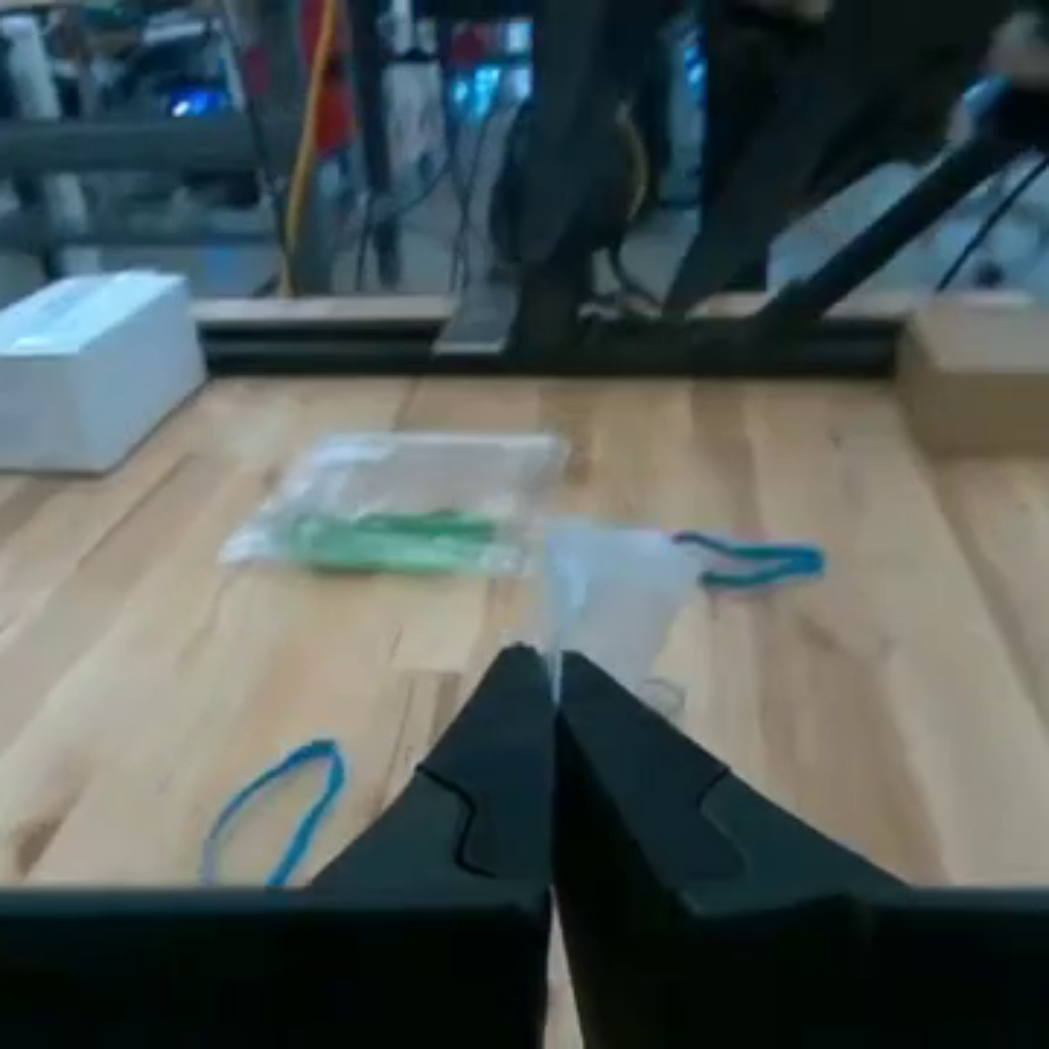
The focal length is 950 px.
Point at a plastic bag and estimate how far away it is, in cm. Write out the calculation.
Position in the image: (397, 499)
Edges: (266, 504), (543, 504)
Span in pixels = 543 − 266 = 277 px
Actual span ≈ 15.8 cm
Distance from the camera = focal length × actual span / span in pixels = 950 × 15.8 / 277 = 54.2 cm
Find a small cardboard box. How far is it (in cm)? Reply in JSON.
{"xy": [1024, 380], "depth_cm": 50.7}
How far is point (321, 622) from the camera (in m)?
0.445
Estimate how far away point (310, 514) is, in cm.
52.2
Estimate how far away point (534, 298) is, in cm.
66.1
